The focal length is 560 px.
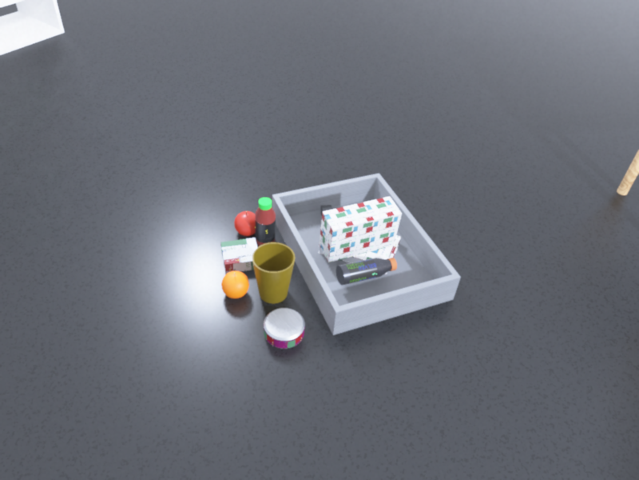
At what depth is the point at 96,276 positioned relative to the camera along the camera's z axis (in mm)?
1269

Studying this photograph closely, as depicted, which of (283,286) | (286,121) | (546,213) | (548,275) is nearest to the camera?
(283,286)

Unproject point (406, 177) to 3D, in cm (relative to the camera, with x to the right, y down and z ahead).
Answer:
(25.3, -18.1, 162.0)

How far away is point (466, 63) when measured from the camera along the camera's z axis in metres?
2.193

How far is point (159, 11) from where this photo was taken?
7.803 ft

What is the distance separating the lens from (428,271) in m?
1.337

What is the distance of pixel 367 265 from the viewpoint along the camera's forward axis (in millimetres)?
1255

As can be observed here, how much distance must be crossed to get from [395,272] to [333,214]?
0.696ft

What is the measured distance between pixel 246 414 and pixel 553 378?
62.4 centimetres

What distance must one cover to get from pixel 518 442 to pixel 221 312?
2.116 ft

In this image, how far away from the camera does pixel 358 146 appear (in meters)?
1.723

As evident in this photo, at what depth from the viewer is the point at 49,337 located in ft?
3.746

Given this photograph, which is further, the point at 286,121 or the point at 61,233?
the point at 286,121

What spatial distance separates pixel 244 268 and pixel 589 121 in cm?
134.5

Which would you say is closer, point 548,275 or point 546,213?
point 548,275

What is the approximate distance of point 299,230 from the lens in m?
1.419

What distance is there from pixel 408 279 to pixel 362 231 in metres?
0.164

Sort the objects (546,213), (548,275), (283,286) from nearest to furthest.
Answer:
(283,286) < (548,275) < (546,213)

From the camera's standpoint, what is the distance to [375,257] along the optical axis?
1332mm

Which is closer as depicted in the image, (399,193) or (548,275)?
(548,275)

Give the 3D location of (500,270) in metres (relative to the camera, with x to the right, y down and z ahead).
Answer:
(0.440, 0.075, 1.363)

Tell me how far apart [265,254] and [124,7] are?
5.566 ft

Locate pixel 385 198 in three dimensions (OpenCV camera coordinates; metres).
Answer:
(0.155, -0.097, 1.316)
